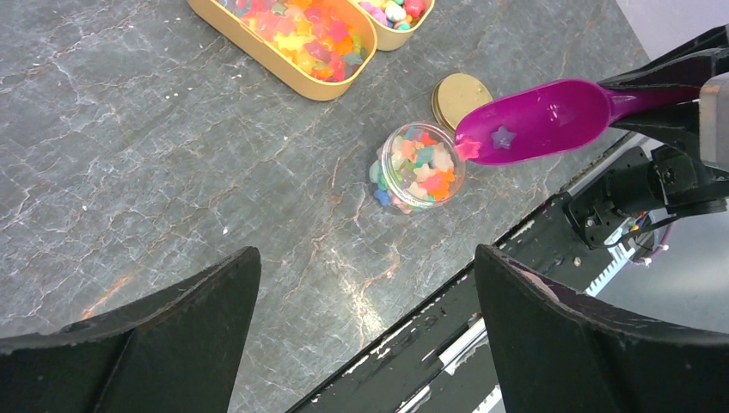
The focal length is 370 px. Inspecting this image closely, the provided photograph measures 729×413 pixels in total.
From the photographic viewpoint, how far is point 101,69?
31.5cm

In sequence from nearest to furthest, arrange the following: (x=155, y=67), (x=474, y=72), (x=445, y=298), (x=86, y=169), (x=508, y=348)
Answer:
(x=508, y=348)
(x=86, y=169)
(x=155, y=67)
(x=445, y=298)
(x=474, y=72)

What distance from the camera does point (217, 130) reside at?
34.0 centimetres

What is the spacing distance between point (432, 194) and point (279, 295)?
16.7 centimetres

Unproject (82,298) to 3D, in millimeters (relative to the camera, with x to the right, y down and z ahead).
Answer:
(-219, 69, 279)

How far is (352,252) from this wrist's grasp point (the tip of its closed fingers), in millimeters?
218

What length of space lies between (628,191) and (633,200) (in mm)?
12

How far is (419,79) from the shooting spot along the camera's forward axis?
43.7cm

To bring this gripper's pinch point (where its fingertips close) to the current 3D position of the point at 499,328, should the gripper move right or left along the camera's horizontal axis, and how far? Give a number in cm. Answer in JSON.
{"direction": "right", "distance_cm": 4.3}

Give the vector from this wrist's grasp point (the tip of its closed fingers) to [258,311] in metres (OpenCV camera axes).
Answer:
(-0.096, 0.072, 0.173)

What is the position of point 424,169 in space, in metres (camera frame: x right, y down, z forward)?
(0.050, -0.036, 0.348)

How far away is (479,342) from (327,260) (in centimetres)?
18.6

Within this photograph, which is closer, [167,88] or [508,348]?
[508,348]

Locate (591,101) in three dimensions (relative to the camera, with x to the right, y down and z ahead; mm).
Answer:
(174, -84, 290)

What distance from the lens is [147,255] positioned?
0.986 ft

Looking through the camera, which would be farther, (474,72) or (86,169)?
(474,72)

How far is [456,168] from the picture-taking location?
363mm

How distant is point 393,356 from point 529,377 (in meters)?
0.280

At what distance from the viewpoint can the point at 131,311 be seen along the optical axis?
8.4cm

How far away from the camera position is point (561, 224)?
1.553ft

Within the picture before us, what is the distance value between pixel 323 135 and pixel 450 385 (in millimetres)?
282

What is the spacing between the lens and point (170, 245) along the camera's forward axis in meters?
0.308

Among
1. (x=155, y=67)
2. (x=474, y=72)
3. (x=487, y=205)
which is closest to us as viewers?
(x=155, y=67)

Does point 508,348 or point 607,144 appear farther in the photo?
point 607,144

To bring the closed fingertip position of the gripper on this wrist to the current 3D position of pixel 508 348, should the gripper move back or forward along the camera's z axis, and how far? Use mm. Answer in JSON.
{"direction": "back", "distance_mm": 37}

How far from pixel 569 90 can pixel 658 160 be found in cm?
22.7

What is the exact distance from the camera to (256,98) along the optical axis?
0.360 metres
